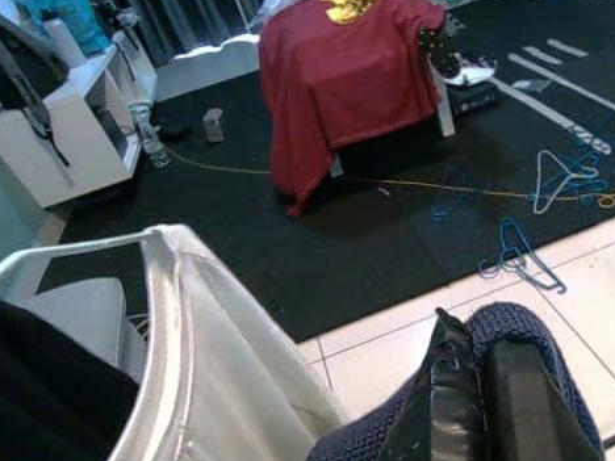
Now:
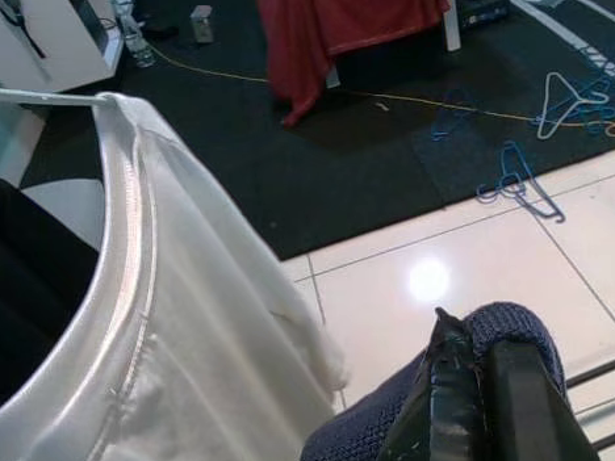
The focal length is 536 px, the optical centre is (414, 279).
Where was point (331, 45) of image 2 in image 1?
[334, 139]
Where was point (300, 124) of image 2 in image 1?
[306, 212]
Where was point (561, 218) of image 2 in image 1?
[563, 289]
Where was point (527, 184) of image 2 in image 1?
[527, 257]
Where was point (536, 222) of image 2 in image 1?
[539, 294]
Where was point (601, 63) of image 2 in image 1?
[588, 140]
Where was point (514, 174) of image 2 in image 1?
[514, 248]
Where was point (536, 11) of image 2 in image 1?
[523, 95]
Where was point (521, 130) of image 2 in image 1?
[517, 207]
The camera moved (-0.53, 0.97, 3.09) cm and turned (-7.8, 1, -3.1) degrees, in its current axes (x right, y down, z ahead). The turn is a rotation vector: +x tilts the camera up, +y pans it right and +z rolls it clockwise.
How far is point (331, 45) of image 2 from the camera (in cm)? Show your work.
Match in image 1: (334, 139)
Lens distortion: small
Corrected for the turn = (334, 139) rotated by (7.8, -1, 3.1) degrees = (330, 52)
Shift in y = 52 - 45 = 7 px, too small to triangulate
Estimated depth ~ 140.1 cm
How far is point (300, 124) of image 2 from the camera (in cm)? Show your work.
Match in image 1: (306, 212)
Lens distortion: small
Corrected for the turn = (306, 212) rotated by (7.8, -1, 3.1) degrees = (299, 130)
Shift in y = 130 - 124 = 6 px, too small to triangulate
Estimated depth ~ 151.5 cm
